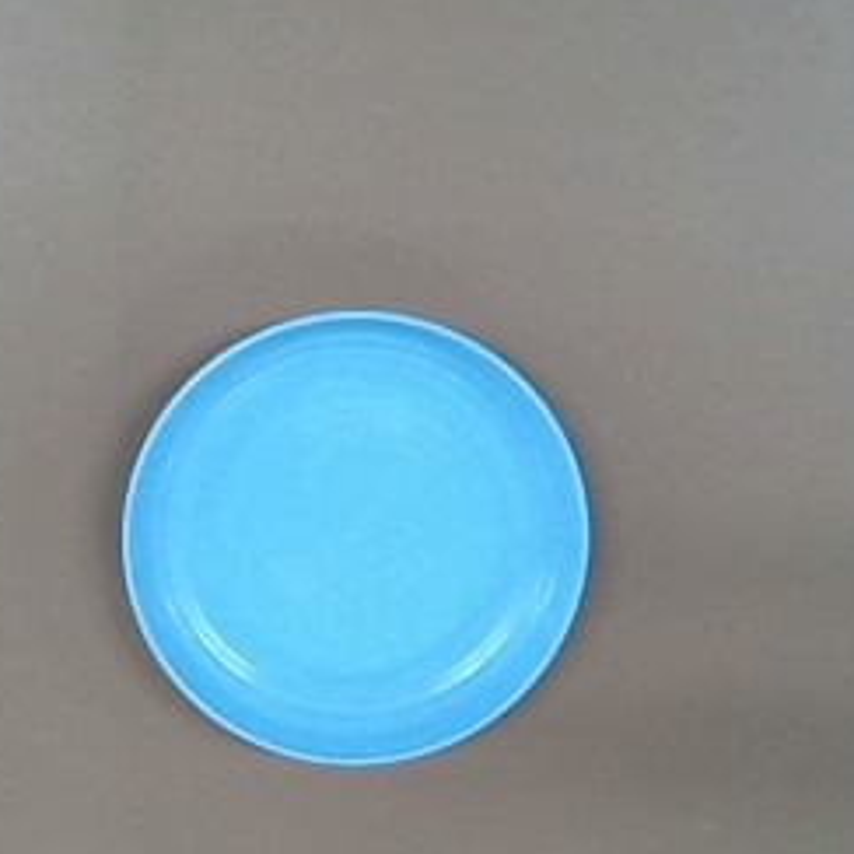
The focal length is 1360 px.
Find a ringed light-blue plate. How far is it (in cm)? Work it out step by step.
Position in the image: (358, 502)
Endpoints: (124, 539), (589, 539)
Apparent size = 589 - 124 = 465 px
Actual size ≈ 20.0 cm
Distance from the camera = focal length · actual size / apparent size = 1360 · 20.0 / 465 = 58.5 cm
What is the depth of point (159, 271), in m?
0.57
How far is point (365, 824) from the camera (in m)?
0.63
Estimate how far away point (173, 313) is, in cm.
57.9
